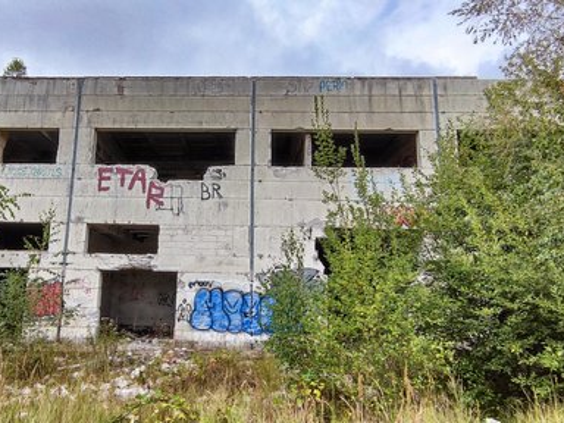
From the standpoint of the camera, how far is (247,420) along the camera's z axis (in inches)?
167

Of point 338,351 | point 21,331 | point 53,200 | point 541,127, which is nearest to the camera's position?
point 338,351

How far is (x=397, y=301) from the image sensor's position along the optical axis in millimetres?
5301

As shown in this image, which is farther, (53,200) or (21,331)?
(53,200)

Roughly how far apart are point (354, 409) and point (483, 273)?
2.10 metres

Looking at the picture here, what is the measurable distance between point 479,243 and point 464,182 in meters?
1.69

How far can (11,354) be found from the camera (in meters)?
8.07

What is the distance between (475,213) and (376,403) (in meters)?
2.68

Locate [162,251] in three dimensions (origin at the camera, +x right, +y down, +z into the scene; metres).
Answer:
(-3.28, 1.10, 14.18)

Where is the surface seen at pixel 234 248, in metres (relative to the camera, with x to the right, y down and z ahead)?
(-1.31, 1.01, 14.19)

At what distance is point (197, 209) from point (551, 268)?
1037cm

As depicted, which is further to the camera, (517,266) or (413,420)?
(517,266)

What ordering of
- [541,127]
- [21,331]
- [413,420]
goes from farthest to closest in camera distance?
[21,331], [541,127], [413,420]

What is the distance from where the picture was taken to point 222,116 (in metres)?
15.1

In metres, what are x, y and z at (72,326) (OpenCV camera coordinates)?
(-5.56, 3.06, 13.51)

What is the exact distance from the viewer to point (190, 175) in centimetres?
1914

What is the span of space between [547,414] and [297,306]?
248 centimetres

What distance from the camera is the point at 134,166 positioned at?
1453cm

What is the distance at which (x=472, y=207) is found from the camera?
6424mm

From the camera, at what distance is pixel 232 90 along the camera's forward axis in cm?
1521

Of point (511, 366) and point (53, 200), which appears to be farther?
point (53, 200)

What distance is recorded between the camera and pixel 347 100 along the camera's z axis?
15.3m

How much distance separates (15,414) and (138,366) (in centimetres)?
554
